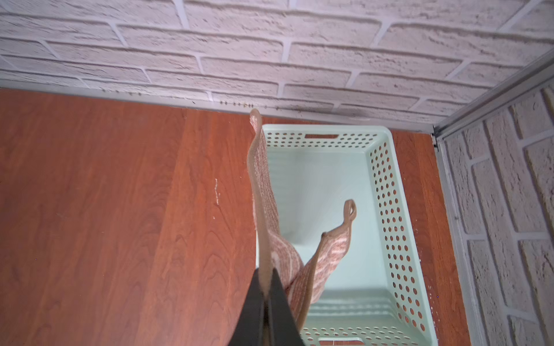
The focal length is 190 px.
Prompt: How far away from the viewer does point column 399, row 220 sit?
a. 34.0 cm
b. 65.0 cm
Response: a

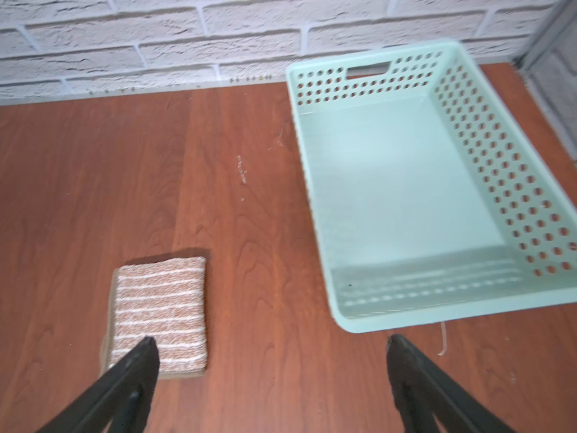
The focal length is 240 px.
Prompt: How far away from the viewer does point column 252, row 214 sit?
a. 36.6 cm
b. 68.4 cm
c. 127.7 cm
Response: a

